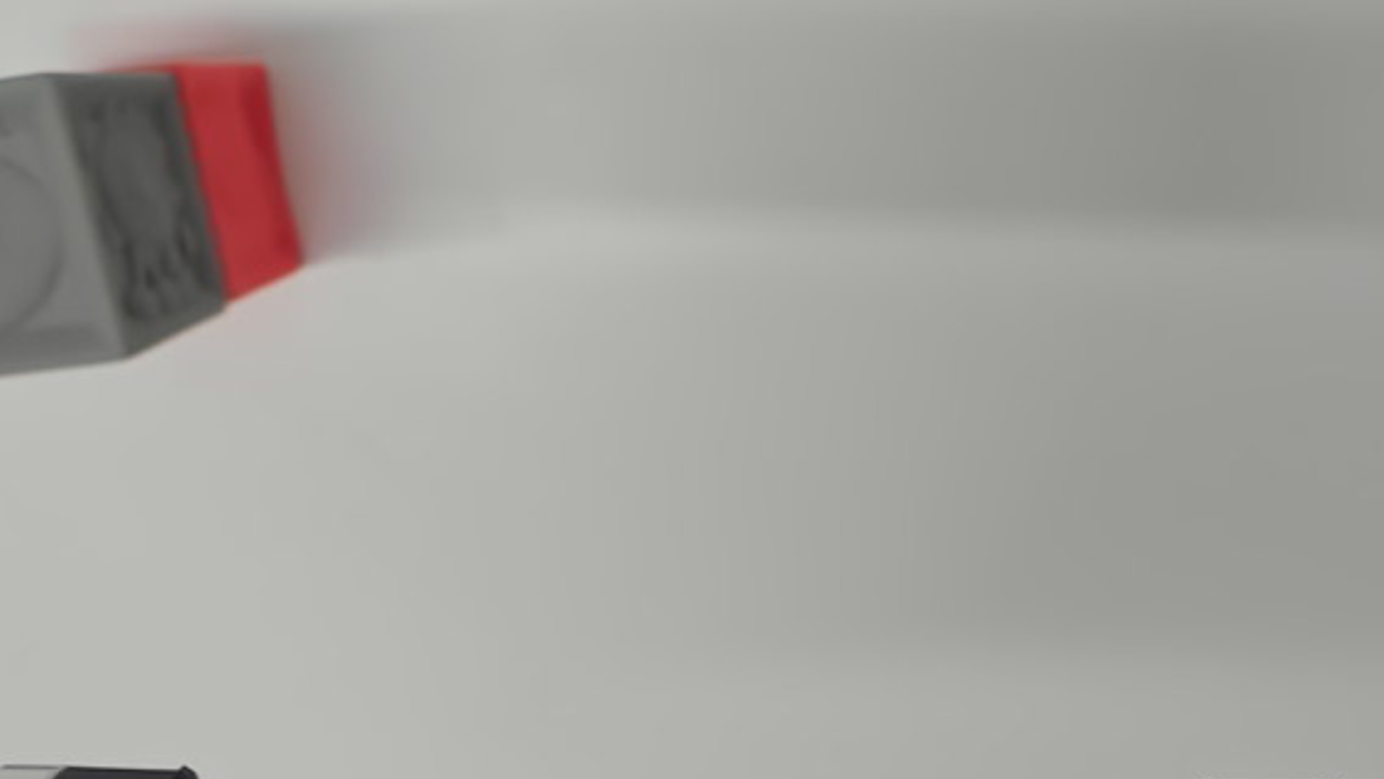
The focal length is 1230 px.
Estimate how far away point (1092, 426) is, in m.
0.353
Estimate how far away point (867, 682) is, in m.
0.378
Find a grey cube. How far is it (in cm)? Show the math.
Pixel: (64, 228)
Endpoints: (41, 77), (76, 363)
Size in the image = √((76 - 41)² + (363 - 77)²) = 288 px
Physical size ≈ 5.3 cm
Distance = focal length × physical size / size in the image = 1230 × 5.3 / 288 = 22.6 cm
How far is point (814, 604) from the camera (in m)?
0.371
